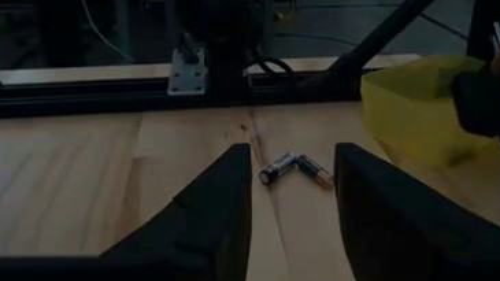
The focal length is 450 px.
With the gripper as reference, the yellow bin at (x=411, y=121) sits to the right.
Distance from the fingertips to the small battery at (x=269, y=176): 33.0 centimeters.
